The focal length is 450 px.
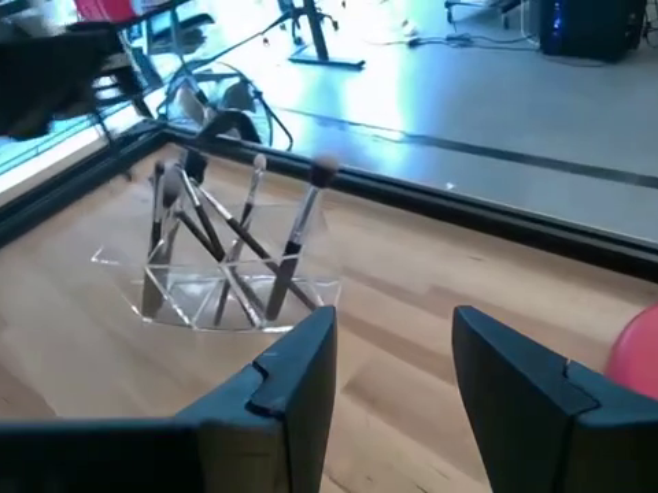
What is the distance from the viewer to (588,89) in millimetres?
2087

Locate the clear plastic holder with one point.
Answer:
(235, 293)

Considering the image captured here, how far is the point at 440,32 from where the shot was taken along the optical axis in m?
3.056

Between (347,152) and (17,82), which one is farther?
(347,152)

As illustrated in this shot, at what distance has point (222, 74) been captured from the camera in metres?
2.791

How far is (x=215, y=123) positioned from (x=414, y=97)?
6.815ft

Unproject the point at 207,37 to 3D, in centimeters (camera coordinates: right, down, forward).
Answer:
(-84.1, -145.9, 314.9)

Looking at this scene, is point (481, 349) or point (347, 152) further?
point (347, 152)

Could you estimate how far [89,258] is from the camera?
1.688 feet

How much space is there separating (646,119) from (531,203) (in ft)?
2.403

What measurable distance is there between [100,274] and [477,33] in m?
3.076

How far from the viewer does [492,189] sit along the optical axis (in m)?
1.730

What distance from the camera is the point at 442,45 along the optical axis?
9.698ft

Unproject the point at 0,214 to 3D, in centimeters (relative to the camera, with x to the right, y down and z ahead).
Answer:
(-43.6, -4.3, 61.7)

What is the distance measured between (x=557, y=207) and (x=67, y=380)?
1.601 metres

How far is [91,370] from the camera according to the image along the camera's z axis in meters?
0.382

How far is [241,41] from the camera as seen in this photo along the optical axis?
11.420 feet

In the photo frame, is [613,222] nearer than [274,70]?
Yes
